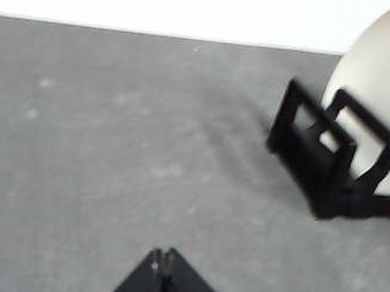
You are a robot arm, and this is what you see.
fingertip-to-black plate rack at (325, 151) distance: 14.9in
